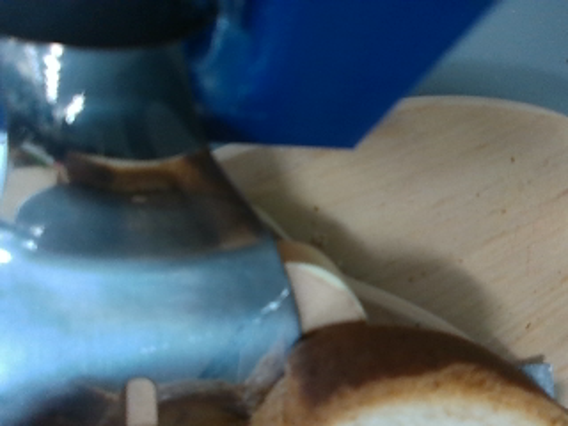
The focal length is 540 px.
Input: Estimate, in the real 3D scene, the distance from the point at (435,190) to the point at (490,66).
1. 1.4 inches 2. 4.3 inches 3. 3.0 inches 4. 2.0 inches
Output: 1
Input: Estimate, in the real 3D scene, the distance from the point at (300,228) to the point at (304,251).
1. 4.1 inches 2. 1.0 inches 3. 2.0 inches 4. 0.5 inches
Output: 2
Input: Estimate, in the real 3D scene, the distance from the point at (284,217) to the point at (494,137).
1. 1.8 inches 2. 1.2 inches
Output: 1
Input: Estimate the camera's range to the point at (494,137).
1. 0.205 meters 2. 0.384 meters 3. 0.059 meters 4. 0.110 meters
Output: 4
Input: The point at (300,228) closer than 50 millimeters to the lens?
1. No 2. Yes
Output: 1
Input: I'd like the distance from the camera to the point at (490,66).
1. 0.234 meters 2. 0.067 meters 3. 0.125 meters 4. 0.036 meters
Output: 3
